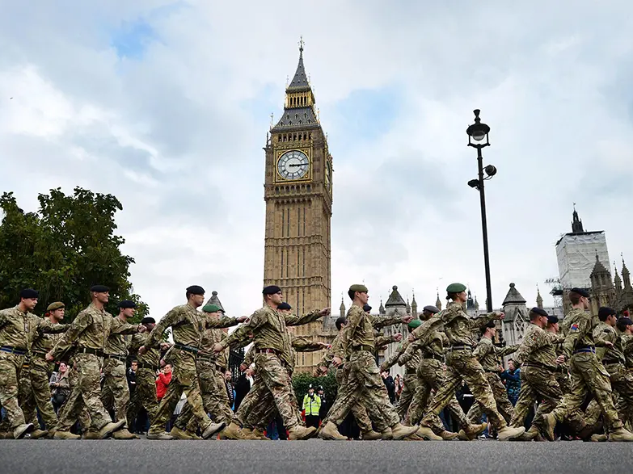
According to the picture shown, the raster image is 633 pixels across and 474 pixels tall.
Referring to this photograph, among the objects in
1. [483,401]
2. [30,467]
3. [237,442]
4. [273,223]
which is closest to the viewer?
[30,467]

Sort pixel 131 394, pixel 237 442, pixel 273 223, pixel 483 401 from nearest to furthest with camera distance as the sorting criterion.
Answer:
pixel 237 442 → pixel 483 401 → pixel 131 394 → pixel 273 223

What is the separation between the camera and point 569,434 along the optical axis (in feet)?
30.8

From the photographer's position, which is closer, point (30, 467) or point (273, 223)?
point (30, 467)

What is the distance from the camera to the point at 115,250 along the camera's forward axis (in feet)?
74.6

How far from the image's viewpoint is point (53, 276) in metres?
19.9

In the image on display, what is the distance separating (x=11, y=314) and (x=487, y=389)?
672 centimetres

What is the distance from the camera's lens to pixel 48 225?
22.7 meters

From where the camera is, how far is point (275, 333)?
7.98m

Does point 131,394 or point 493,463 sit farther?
point 131,394

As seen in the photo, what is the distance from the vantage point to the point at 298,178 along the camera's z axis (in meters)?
79.7

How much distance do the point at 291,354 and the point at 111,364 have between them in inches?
123

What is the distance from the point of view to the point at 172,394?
26.6 feet

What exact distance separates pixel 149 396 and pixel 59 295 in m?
12.0

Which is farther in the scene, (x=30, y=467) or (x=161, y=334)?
(x=161, y=334)

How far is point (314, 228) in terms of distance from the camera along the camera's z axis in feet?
260

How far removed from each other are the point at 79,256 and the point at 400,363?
50.3ft

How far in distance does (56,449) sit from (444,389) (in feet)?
17.2

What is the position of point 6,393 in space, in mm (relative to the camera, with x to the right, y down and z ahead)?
(-4128, 2090, 7965)

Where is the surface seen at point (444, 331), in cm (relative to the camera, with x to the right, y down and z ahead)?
(184, 136, 833)

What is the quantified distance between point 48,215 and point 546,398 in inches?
803

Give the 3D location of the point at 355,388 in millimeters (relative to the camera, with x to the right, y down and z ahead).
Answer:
(531, 2059, 7925)

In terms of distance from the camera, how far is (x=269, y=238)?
261 feet
